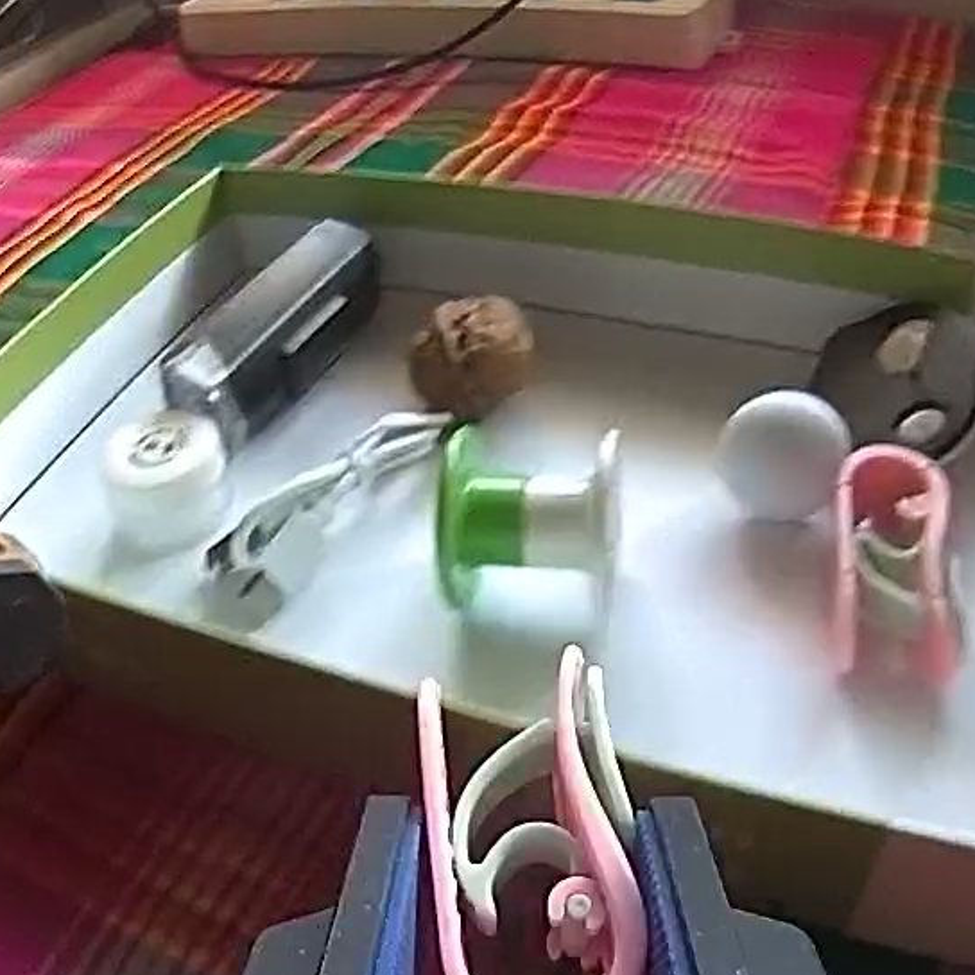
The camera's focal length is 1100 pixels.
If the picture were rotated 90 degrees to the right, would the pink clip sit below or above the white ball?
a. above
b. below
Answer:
a
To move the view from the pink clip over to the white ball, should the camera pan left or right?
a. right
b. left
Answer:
a
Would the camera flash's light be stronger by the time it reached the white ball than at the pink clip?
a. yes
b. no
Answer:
b
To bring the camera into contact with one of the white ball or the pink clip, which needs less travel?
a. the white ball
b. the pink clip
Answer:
b
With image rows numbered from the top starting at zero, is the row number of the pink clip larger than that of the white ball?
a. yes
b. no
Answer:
a
